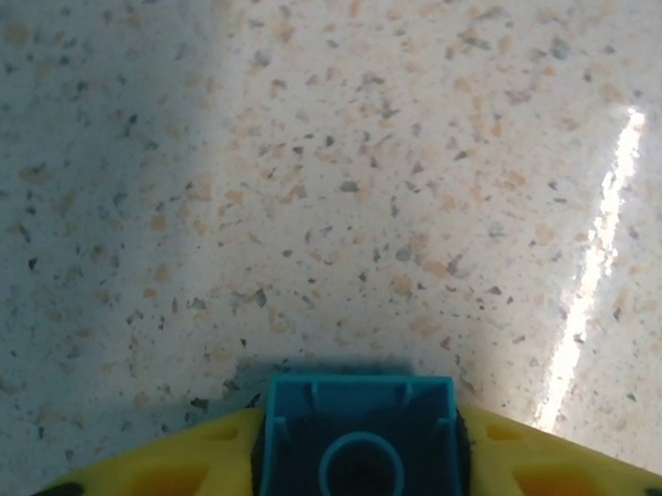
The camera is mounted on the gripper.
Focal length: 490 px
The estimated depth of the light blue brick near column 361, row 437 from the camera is 7.6 centimeters.
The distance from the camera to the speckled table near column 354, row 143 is 8.8 centimeters.
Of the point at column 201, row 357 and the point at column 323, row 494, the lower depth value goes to the point at column 323, row 494.
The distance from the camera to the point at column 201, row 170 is 8.9 centimeters.
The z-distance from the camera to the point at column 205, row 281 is 9.2 centimeters.
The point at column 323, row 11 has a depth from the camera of 8.5 centimeters.
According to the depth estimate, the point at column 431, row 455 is 8.1 centimeters from the camera.
